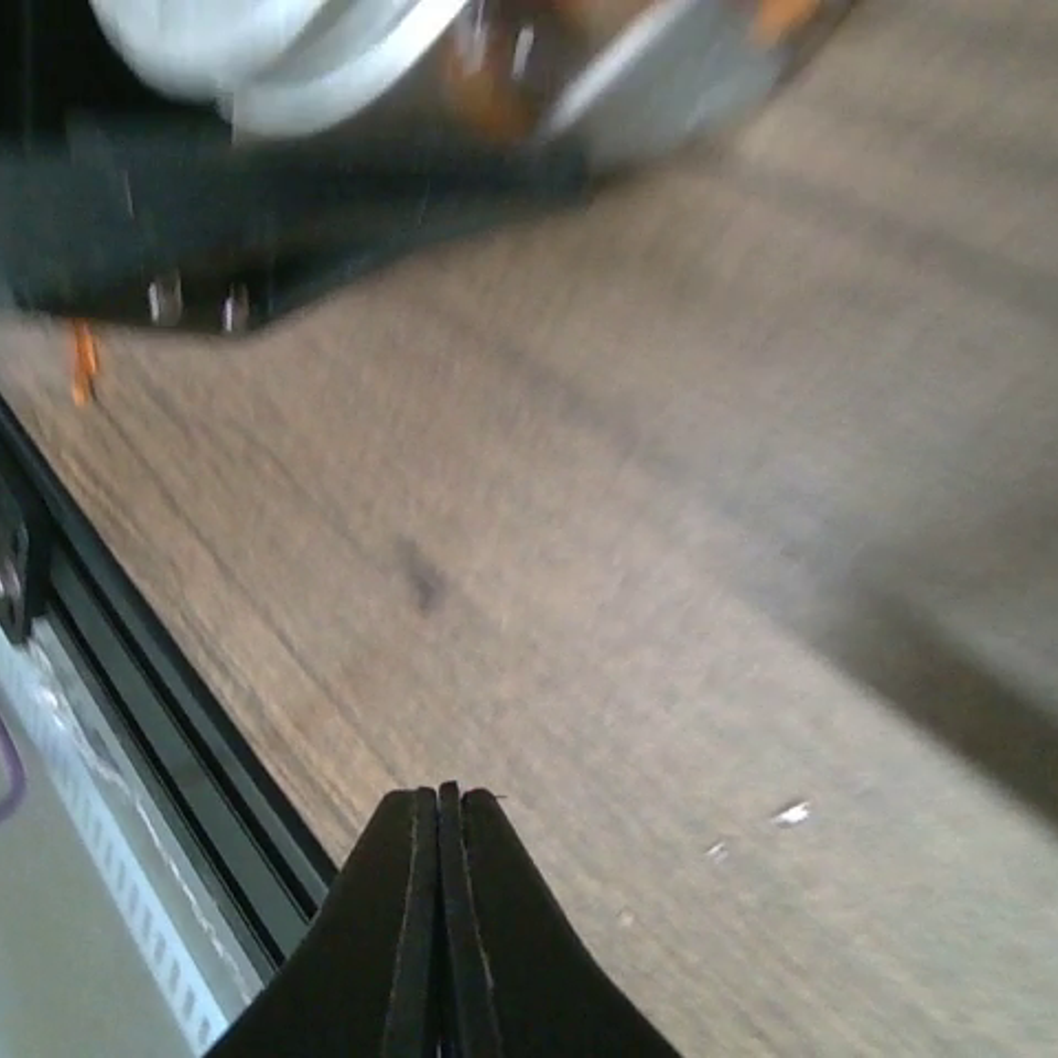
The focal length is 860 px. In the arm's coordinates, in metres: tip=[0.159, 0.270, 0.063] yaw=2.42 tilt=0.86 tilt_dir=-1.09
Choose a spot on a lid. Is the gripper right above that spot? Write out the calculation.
Lid: pixel (351, 67)
Spot straight below the gripper: (701, 714)
Gap right in the picture ≈ -0.010 m
Gap up in the picture ≈ 0.082 m
Picture right, in the arm's axes = (cos(yaw), sin(yaw)) = (cos(2.42), sin(2.42)) = (-0.751, 0.661)
Picture up, in the arm's axes = (-sin(yaw), cos(yaw)) = (-0.661, -0.751)
Move = gap right × picture right + gap up × picture up = -0.010 × (-0.751, 0.661) + 0.082 × (-0.661, -0.751) = (-0.047, -0.068) m
Target = tip + move = (0.159, 0.270) + (-0.047, -0.068) = (0.112, 0.202) m
Distance to move = √((-0.047)² + (-0.068)²) = 0.083 m
Lined up (within 0.02 m)? 0.083 ≥ 0.02, so no
